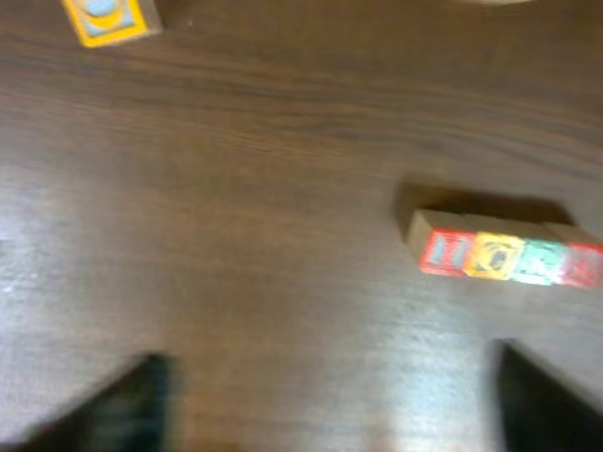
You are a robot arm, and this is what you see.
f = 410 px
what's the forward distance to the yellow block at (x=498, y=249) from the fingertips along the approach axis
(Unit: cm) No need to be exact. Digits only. 15
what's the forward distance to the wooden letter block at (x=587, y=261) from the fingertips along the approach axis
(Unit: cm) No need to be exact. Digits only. 15
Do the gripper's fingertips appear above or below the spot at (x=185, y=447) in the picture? above
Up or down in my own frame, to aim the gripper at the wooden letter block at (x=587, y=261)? down
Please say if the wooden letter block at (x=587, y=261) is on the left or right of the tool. right
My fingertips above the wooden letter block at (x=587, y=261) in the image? no
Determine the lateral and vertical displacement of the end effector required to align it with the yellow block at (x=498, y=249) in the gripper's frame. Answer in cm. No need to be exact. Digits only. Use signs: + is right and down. [+11, +5]
